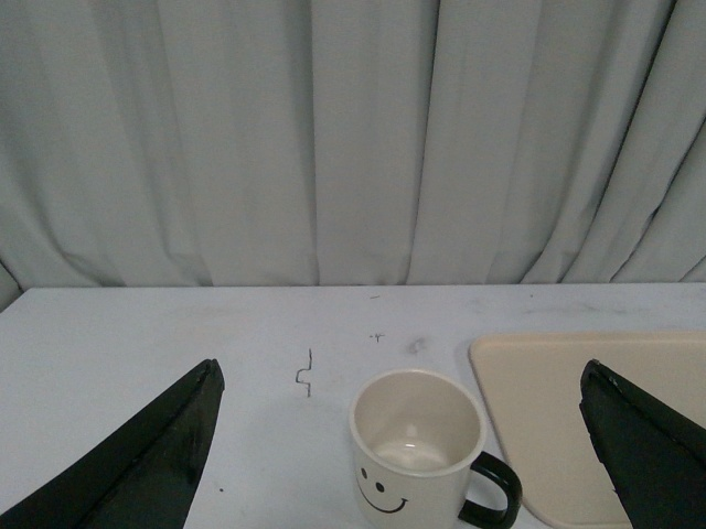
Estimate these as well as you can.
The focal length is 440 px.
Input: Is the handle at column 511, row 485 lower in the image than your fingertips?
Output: yes
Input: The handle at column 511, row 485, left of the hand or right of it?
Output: right
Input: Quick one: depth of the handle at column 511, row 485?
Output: roughly 284 mm
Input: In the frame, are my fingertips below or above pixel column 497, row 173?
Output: below
